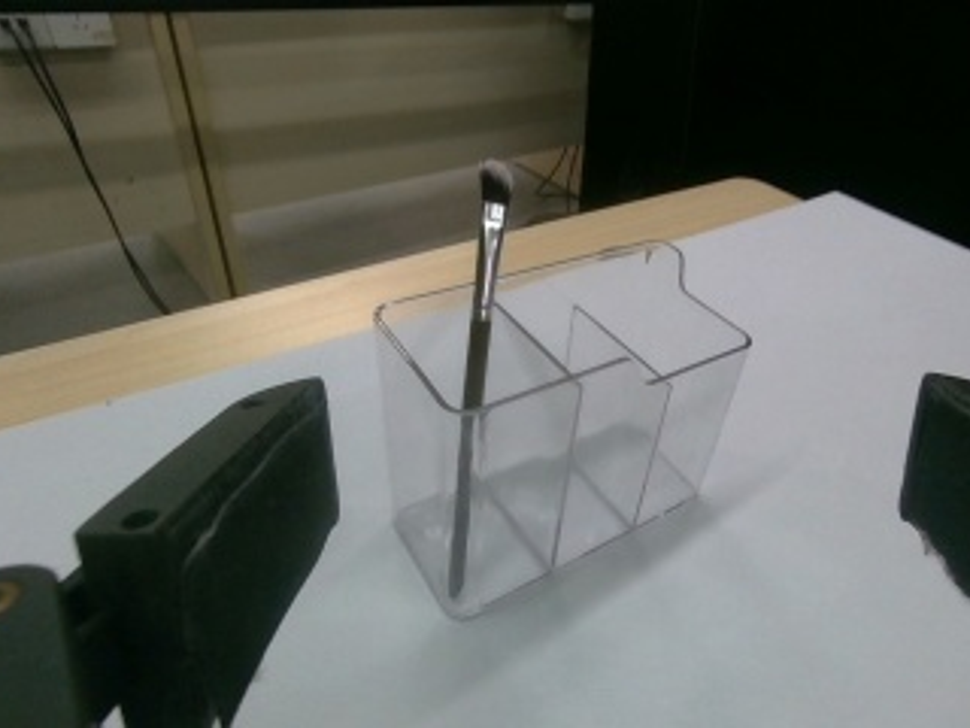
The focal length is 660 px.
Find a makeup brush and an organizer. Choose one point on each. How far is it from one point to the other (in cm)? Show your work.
Makeup brush: pixel (495, 174), depth ≈ 22.1 cm
Organizer: pixel (547, 462), depth ≈ 21.0 cm
Gap across the image ≈ 9.7 cm
Depth gap = 22.1 − 21.0 = 1.1 cm
Total distance = √(gap across the image² + depth gap²) = √(9.7² + 1.1²) = 9.8 cm
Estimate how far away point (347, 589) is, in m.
0.242
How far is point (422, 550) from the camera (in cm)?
23.9
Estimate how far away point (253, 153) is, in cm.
134.0
